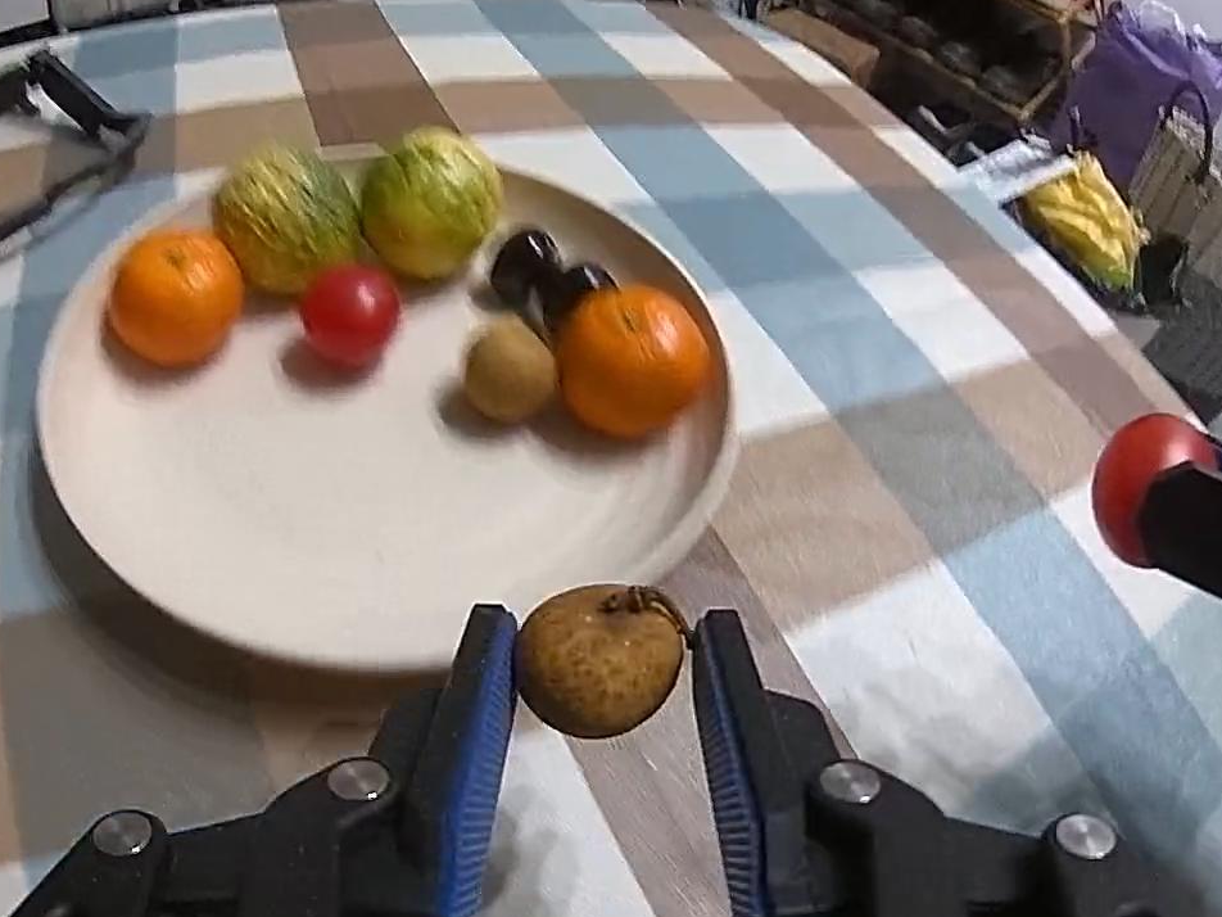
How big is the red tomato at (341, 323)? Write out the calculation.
Physical span ≈ 3.1 cm
Endpoints: (319, 361), (374, 267)
Span in the image = √((374 - 319)² + (361 - 267)²) = 109 px
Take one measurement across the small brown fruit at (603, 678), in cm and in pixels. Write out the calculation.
Physical span ≈ 2.4 cm
Endpoints: (603, 585), (603, 739)
Span in the image = 739 - 585 = 154 px
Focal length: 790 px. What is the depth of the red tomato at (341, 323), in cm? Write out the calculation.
Depth = focal length × physical span / span in the image = 790 × 3.1 / 109 = 22.5 cm
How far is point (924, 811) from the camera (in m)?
0.07
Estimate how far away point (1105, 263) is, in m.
0.71
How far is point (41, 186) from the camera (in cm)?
26.7
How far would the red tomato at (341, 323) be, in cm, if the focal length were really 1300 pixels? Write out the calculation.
Depth = focal length × physical span / span in the image = 1300 × 3.1 / 109 = 37.0 cm
